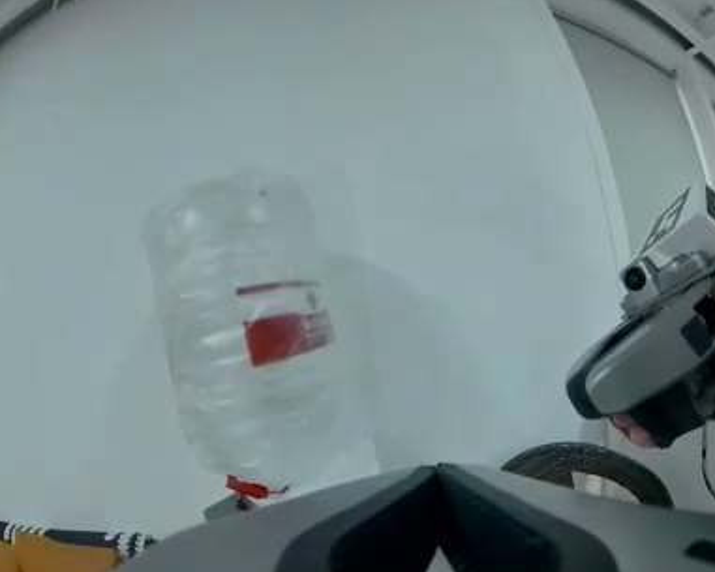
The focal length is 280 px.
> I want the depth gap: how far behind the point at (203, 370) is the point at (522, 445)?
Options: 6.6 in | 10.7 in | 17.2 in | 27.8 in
10.7 in
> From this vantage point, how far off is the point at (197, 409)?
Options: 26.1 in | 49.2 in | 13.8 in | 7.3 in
13.8 in
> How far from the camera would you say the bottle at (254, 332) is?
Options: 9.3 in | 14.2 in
14.2 in
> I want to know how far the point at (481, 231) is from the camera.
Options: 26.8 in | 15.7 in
26.8 in
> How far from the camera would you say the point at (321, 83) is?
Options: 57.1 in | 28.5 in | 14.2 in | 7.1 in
28.5 in
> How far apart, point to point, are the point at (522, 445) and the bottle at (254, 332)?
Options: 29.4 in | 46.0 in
29.4 in
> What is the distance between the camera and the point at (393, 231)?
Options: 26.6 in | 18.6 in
26.6 in
